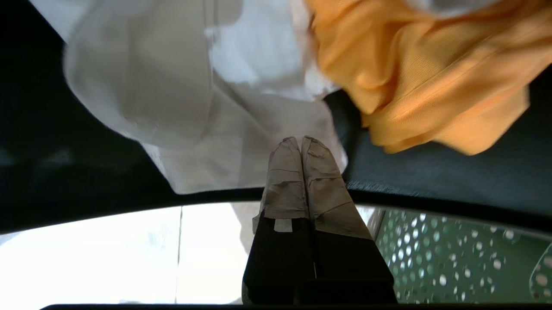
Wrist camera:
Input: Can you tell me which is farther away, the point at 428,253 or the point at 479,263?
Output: The point at 428,253 is the farther one.
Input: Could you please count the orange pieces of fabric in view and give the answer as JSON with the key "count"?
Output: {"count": 1}
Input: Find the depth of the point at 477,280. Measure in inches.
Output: 16.5 inches, roughly.
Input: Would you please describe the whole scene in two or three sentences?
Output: A wrist or gripper camera looks down at a dark surface or container with a curved edge, holding crumpled white and orange fabric. Two gripper fingers wrapped in greyish-brown tape point up from the bottom of the view. Beyond the dark edge there is a bright white surface on the left and a green, perforated basket-like object on the right.
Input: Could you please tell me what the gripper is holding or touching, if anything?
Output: The gripper's fingers look closed together, with nothing clearly held between them.
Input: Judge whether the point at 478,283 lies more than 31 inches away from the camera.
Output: no
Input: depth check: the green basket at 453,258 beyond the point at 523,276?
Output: yes
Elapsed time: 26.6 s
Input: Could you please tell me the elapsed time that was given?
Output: 26.6 seconds
